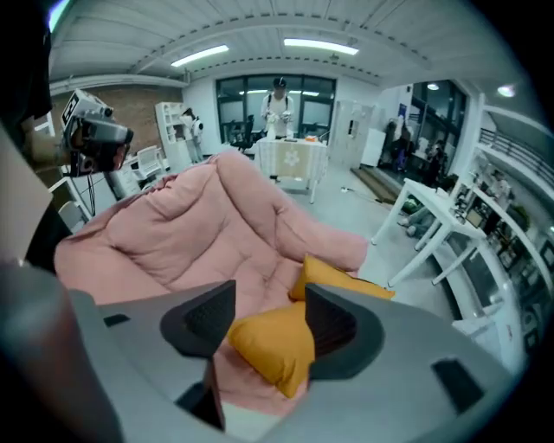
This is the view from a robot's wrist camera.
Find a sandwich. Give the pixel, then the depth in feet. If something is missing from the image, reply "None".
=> None
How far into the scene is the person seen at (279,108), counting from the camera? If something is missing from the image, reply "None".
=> 4.8 ft
